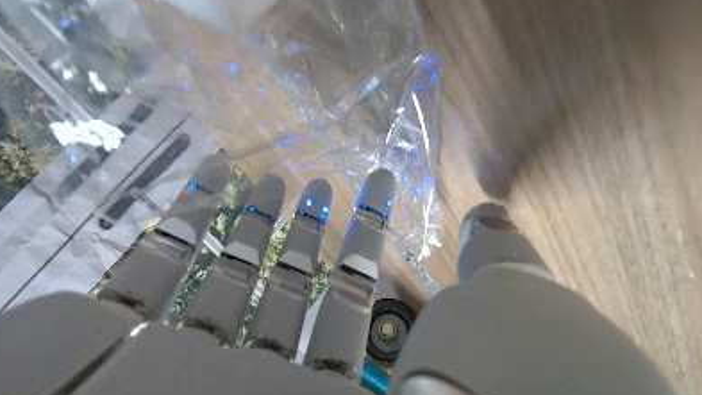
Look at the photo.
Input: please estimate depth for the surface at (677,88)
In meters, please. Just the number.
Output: 0.090
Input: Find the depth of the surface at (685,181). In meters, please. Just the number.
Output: 0.102
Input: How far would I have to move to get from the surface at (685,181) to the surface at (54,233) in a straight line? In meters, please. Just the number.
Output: 0.460
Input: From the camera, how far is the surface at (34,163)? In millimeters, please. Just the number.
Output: 363
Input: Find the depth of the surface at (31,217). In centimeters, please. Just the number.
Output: 36.0
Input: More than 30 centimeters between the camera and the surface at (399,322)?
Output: yes
